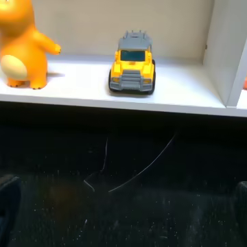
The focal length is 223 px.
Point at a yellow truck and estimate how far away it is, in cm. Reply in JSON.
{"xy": [133, 63], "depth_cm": 28.8}
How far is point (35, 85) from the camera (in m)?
0.331
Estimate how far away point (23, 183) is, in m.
0.297
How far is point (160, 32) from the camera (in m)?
0.425
